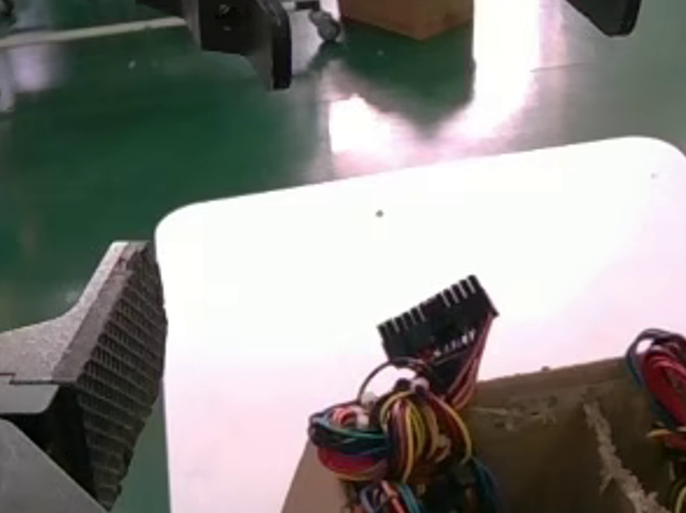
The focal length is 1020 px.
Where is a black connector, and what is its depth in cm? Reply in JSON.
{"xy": [425, 334], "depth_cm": 44.2}
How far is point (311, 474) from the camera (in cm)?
41.6
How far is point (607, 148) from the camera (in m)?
1.130
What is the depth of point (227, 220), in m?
1.031
